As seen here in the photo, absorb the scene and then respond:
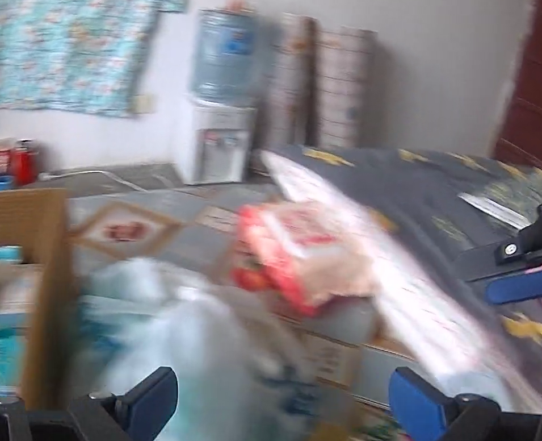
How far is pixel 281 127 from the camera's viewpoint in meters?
1.986

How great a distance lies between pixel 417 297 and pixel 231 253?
9.92 inches

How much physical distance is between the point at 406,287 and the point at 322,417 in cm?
18.8

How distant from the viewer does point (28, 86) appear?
1591 mm

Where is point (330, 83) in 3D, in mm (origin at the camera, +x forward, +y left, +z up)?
(1934, -271, 647)

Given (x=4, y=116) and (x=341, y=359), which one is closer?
(x=341, y=359)

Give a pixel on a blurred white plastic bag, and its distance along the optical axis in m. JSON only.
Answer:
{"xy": [210, 342], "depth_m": 0.283}

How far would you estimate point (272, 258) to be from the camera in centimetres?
51.7

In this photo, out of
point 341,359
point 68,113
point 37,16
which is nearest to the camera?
point 341,359

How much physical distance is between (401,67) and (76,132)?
1.708 meters

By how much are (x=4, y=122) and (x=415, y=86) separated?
7.071 ft

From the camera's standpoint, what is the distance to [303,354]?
1.301 ft

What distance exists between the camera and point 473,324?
40.9cm

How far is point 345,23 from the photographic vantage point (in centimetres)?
196.6

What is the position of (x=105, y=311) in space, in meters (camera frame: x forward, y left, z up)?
(0.303, 0.126, -0.067)

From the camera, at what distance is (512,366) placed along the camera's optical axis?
36.6cm

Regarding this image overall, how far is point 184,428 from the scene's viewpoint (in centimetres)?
23.1
